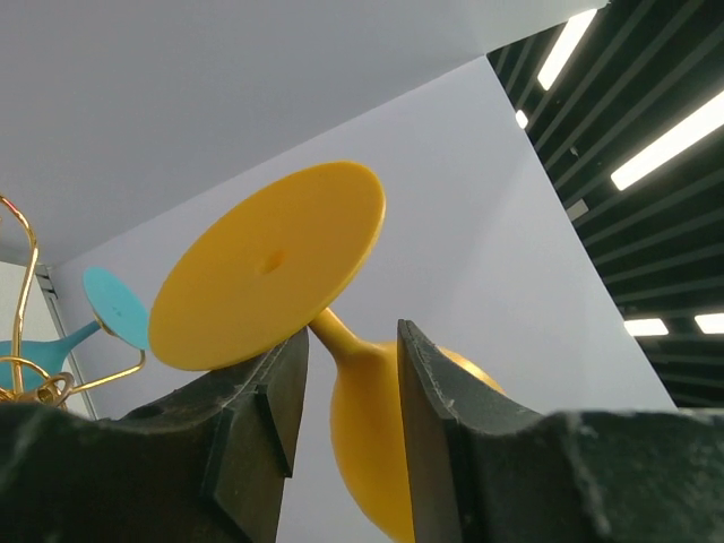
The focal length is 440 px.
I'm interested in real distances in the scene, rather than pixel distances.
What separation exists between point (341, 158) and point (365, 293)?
0.869ft

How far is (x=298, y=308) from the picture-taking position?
0.333ft

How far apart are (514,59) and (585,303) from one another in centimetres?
252.9

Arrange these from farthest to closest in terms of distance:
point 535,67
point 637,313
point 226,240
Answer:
point 637,313 > point 535,67 > point 226,240

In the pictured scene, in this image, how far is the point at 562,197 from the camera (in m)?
3.08

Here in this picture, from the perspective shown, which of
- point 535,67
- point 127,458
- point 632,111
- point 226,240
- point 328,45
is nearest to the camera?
point 127,458

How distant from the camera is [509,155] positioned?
2.778 feet

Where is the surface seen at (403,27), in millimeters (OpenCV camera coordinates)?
(57, -387, 685)

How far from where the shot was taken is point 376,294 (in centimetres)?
81.9

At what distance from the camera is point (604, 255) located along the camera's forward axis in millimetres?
2940

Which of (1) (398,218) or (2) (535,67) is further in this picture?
(2) (535,67)

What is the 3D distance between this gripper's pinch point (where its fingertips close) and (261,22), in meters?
0.54

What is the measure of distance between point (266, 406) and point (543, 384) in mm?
799

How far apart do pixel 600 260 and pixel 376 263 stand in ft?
8.82

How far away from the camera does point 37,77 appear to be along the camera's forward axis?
18.98 inches

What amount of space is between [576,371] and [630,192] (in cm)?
209.5

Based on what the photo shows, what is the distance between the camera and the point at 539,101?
9.192 feet

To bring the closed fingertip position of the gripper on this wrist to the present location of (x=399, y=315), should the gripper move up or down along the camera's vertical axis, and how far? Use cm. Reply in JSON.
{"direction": "down", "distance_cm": 5.5}

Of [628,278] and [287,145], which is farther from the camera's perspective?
[628,278]

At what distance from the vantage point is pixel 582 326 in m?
0.81

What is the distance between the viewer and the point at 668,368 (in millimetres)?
2854

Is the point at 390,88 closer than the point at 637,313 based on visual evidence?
Yes

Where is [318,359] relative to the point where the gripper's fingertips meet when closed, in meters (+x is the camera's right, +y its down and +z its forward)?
(-0.081, 0.131, 0.635)

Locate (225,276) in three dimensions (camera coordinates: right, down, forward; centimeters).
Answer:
(-4.0, 0.0, 12.5)

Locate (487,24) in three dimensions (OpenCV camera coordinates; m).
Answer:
(0.212, -0.445, 0.775)

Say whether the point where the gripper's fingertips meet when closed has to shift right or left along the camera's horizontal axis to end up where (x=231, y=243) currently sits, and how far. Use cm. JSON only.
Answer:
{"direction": "left", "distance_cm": 3.7}

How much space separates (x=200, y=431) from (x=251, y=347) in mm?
43
